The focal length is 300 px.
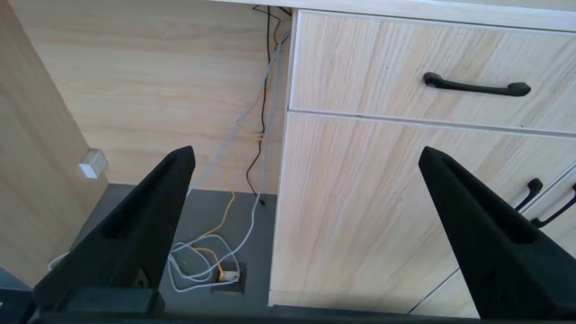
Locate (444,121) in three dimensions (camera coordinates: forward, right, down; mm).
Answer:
(390, 198, -65)

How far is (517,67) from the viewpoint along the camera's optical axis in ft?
1.09

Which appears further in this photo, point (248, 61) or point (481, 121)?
point (248, 61)

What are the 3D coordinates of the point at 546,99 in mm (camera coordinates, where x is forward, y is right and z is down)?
(360, 302, -87)

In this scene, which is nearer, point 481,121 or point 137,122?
point 481,121

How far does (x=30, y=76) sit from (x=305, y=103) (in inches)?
35.82

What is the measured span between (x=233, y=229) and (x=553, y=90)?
3.309 feet

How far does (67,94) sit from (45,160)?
22.1 cm

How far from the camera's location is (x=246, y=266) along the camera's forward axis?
1.08 metres

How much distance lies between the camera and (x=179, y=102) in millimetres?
972

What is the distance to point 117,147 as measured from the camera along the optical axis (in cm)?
112.8

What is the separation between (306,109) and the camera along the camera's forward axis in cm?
38.5

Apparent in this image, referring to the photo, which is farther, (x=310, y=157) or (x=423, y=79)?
(x=310, y=157)

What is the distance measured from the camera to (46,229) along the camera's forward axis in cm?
97.4

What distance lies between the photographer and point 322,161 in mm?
452

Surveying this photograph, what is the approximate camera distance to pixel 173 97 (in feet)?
3.15

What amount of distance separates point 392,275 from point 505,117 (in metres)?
0.46

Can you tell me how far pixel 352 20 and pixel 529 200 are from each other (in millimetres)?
417

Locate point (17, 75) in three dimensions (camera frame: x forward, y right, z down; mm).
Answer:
(825, -730, -266)

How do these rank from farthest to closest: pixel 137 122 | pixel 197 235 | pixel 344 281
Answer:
pixel 197 235, pixel 137 122, pixel 344 281

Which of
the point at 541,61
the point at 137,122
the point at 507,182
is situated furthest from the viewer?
the point at 137,122

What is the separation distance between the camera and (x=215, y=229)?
116.0cm

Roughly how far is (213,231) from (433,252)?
0.78 meters
